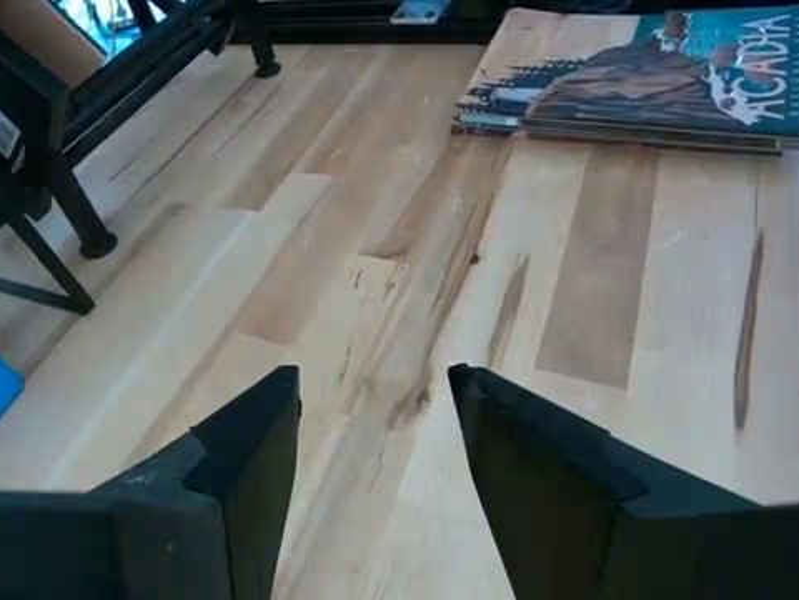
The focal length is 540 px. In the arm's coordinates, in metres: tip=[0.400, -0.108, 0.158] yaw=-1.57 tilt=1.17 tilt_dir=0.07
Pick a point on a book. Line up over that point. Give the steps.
Book: at (681, 77)
Going straight down, the gripper lands: below the image
Error right in the image ≈ 0.228 m
Error up in the image ≈ 0.317 m
Image right, in the arm's axes = (cos(yaw), sin(yaw)) = (cos(-1.57), sin(-1.57)) = (0.001, -1.000)
Image up, in the arm's axes = (-sin(yaw), cos(yaw)) = (1.000, 0.001)
Move = error right × image right + error up × image up = 0.228 × (0.001, -1.000) + 0.317 × (1.000, 0.001) = (0.317, -0.228) m
Goal = tip + move = (0.400, -0.108) + (0.317, -0.228) = (0.717, -0.336) m
Length of the move = √(0.317² + (-0.228)²) = 0.390 m
Lined up already (within 0.02 m)? 0.390 ≥ 0.02, so no
